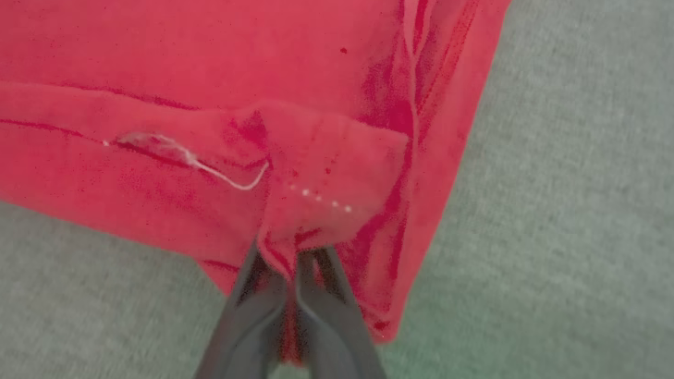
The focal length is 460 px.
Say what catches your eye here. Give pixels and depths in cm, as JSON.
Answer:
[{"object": "garment", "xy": [57, 6], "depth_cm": 13.9}]

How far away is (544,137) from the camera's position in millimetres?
158

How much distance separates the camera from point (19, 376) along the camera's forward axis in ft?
0.404

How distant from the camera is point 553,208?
15.2cm

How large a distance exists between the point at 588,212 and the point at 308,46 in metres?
0.101

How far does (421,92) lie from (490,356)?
0.254 feet

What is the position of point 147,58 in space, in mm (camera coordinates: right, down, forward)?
(-60, -42, 137)

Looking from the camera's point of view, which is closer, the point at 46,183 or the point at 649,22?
the point at 46,183

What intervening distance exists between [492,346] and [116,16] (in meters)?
0.154

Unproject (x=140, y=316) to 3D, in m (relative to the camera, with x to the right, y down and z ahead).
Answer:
(-0.057, 0.037, 0.129)

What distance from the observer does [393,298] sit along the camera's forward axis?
12.8 centimetres

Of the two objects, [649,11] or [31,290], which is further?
[649,11]

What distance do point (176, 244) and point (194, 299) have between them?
17mm

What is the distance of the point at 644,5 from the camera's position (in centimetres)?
18.3

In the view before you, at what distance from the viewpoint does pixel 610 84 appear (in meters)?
0.168

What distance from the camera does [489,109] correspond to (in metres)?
0.159

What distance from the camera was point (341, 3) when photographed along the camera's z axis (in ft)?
0.480
